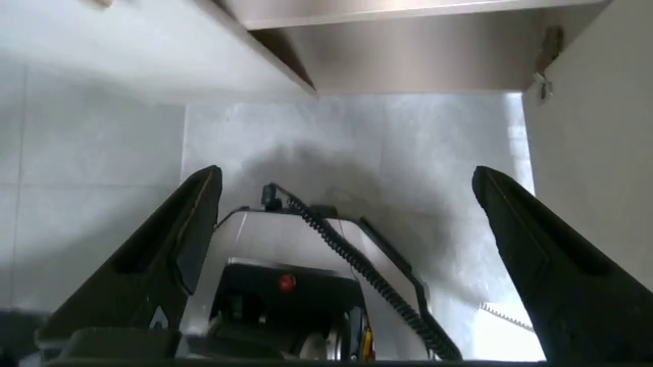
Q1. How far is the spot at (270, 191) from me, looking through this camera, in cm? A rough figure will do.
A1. 65 centimeters.

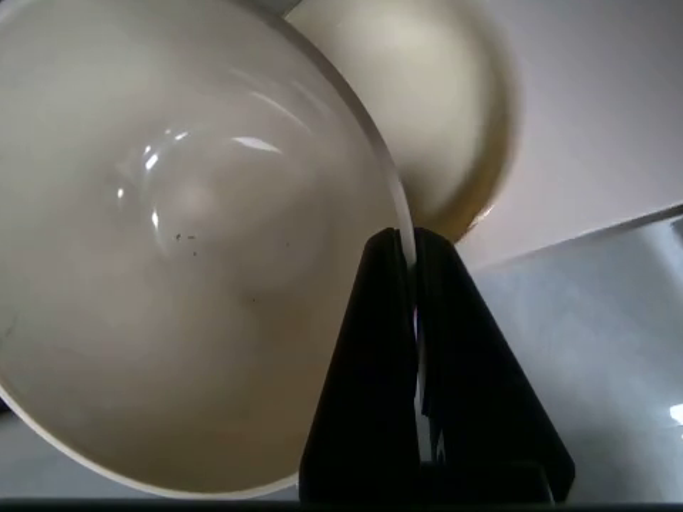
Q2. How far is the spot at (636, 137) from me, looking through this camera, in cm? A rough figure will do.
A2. 20 centimeters.

